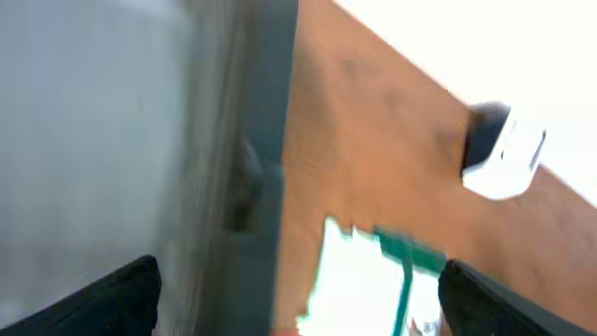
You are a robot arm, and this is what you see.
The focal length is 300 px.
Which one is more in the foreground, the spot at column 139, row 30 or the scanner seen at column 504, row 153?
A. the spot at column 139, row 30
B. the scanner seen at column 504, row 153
A.
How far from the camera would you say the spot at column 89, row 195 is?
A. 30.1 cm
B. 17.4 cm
A.
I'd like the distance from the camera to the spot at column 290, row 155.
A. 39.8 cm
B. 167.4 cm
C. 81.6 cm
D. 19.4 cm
A.
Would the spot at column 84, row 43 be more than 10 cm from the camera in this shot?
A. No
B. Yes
B.
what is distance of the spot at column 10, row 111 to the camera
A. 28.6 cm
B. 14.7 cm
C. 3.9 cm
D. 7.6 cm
A.
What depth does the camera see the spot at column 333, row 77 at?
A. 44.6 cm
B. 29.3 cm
A.
